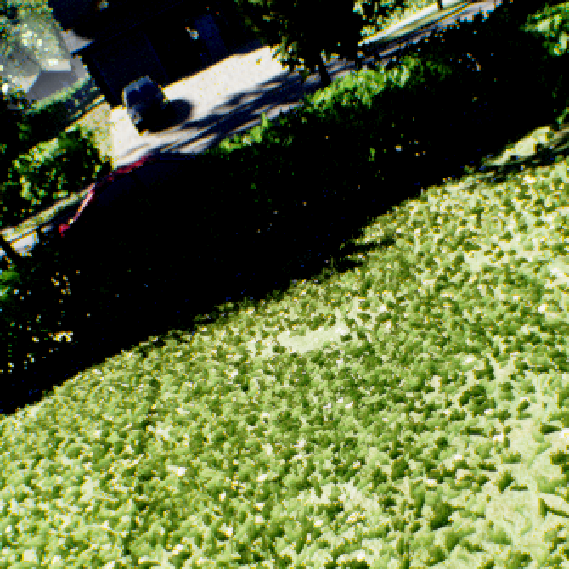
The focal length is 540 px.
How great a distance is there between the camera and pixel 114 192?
484 inches

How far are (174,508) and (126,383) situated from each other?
348 cm

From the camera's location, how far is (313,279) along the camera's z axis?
732 cm

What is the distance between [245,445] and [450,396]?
1.73 m

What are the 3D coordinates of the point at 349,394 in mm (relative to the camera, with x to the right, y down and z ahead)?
(544, 936, 4398)

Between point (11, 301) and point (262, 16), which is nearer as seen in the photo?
point (11, 301)

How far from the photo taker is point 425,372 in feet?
13.8

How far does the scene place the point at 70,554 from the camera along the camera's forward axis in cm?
425

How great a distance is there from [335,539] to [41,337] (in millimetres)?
7208

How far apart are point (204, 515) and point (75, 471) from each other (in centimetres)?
246

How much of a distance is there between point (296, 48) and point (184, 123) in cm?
1699

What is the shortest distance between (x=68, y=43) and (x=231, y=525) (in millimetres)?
37204

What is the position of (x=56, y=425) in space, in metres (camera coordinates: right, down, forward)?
(-2.91, 1.88, 7.16)

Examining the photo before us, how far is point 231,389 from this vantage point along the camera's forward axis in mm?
5521

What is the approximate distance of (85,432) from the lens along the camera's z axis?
6.36 m

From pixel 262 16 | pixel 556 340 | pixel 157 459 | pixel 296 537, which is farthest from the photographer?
pixel 262 16

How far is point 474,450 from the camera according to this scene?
3.09 metres

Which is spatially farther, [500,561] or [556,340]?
[556,340]

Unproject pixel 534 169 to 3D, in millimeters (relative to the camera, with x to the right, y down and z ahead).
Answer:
(3337, -1478, 7290)

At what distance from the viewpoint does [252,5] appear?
1100 cm

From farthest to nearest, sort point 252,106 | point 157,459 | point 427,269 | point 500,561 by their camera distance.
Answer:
point 252,106 → point 427,269 → point 157,459 → point 500,561

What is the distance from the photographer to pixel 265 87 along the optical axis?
1007 inches
